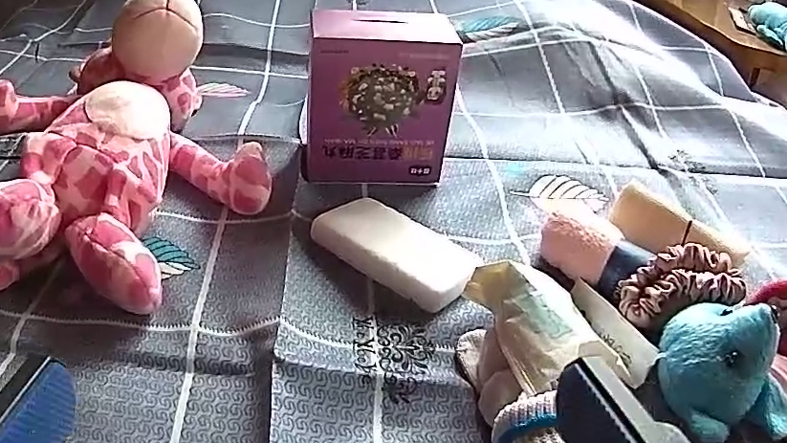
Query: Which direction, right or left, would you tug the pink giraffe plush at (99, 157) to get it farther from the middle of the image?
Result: left
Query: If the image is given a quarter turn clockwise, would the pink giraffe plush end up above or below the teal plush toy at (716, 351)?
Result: above
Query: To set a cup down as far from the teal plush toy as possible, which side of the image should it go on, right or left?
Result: left
